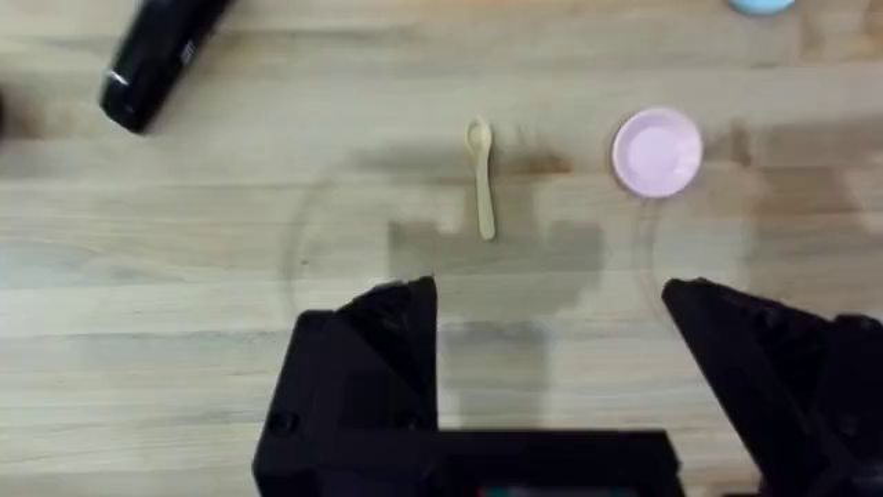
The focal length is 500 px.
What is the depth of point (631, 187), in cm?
45.3
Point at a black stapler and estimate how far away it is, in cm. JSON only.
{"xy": [173, 22], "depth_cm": 41.2}
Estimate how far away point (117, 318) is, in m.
0.48
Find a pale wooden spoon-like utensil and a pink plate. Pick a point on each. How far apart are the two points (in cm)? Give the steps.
Pale wooden spoon-like utensil: at (479, 133), depth ≈ 46.2 cm
Pink plate: at (657, 144), depth ≈ 45.6 cm
Offset in the image plane ≈ 16.2 cm
Depth offset = 46.2 − 45.6 = 0.6 cm
Distance = √(offset in the image plane² + depth offset²) = √(16.2² + 0.6²) = 16.2 cm
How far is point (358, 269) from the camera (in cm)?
47.3
